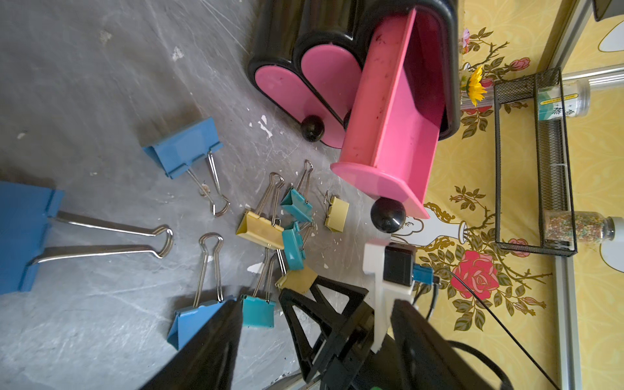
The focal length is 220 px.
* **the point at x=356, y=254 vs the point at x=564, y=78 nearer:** the point at x=356, y=254
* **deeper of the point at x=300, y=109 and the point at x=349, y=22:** the point at x=300, y=109
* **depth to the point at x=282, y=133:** 28 cm
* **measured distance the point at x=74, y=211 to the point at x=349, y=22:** 21 cm
